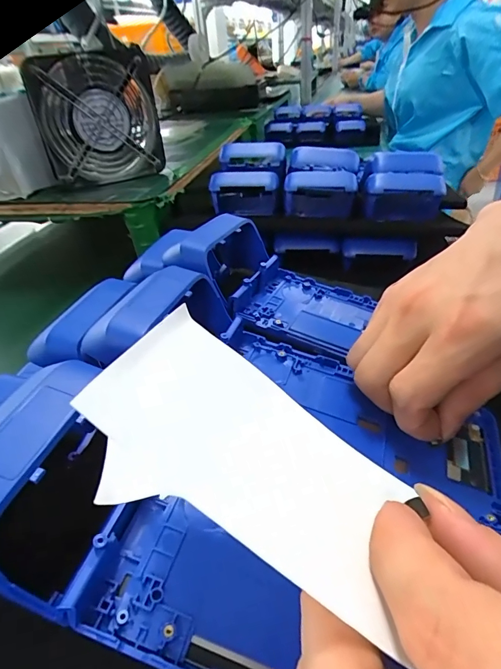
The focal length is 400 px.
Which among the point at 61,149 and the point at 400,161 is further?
the point at 61,149

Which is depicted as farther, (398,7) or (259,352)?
(398,7)

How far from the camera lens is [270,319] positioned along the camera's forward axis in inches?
11.34

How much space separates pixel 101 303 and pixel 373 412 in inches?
6.89

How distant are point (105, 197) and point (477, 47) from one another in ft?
3.12

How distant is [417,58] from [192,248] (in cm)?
110.7

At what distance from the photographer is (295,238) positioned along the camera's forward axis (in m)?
0.47

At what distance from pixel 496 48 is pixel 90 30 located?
0.94 metres

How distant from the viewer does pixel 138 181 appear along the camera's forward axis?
56.5 centimetres

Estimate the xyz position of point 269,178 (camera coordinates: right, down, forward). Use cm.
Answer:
(2.2, -18.2, 46.8)

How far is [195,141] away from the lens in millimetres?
814

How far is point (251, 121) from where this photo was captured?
0.98 meters

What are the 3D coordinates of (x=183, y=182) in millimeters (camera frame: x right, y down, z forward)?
(-95, -216, 569)

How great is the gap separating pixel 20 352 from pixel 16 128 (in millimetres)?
288

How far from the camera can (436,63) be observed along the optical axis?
0.99 meters

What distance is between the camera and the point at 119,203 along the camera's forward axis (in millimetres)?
486

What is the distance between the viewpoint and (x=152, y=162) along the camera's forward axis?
57.8 cm

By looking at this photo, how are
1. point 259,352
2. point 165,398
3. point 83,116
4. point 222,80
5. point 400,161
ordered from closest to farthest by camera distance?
point 165,398, point 259,352, point 400,161, point 83,116, point 222,80

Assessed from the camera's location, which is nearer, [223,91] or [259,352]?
[259,352]

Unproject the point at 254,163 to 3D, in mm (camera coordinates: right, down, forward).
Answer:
(5, -212, 499)

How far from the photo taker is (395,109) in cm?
114.6

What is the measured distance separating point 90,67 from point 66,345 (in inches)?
16.37

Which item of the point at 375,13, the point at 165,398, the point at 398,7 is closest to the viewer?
the point at 165,398
